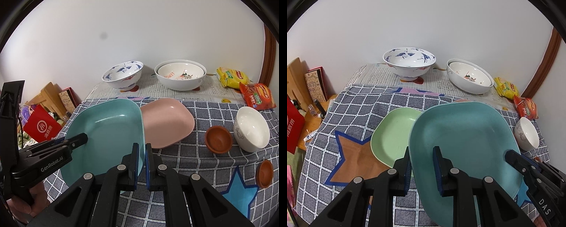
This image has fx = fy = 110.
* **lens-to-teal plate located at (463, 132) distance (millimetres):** 145
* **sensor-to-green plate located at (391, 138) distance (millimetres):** 233
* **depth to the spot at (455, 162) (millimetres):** 124
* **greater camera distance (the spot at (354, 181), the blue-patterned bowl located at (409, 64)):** blue-patterned bowl located at (409, 64)
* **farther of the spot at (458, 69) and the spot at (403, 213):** spot at (458, 69)
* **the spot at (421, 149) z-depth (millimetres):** 118
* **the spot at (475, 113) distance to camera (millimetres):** 150
